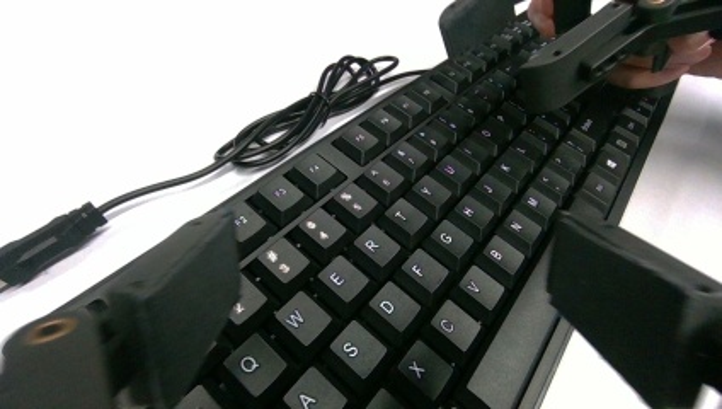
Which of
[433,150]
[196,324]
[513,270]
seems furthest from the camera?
[433,150]

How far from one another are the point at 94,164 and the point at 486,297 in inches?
6.93

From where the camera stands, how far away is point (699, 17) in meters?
0.159

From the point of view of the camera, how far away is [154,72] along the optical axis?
21.2 cm

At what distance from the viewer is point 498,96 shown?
0.697 ft

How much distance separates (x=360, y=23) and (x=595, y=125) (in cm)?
18.3

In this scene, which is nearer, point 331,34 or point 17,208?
point 17,208

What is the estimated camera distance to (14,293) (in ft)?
0.413

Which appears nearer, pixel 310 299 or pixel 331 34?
pixel 310 299

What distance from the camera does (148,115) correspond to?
0.624ft

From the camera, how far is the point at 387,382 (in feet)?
0.369

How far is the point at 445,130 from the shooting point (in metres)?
0.186

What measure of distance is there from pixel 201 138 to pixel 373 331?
12.9 centimetres

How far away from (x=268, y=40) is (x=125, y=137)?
0.399ft

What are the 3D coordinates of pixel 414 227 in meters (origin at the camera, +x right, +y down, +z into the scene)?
(0.021, 0.009, 0.145)

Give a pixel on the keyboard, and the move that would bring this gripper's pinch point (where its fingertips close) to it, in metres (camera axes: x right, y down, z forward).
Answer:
(409, 222), offset (0.010, 0.000, 0.033)

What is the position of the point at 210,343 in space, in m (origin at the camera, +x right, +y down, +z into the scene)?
(-0.033, 0.030, 0.080)

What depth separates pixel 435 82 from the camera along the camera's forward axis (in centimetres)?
22.0
